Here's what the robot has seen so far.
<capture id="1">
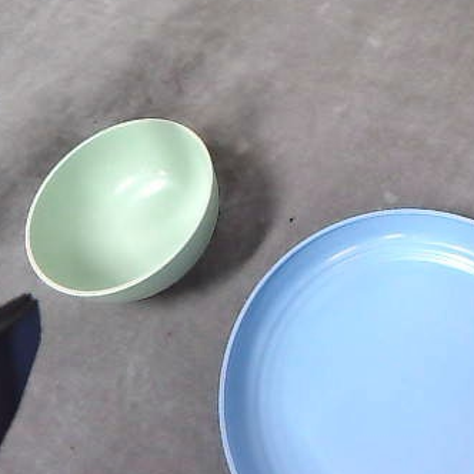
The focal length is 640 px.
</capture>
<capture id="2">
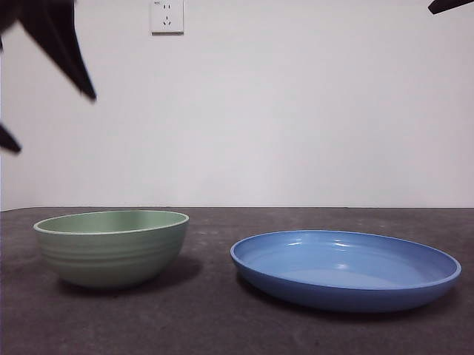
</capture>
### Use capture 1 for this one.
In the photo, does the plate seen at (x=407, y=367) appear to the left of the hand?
Nope.

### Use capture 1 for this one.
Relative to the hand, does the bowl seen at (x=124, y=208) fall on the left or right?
Left.

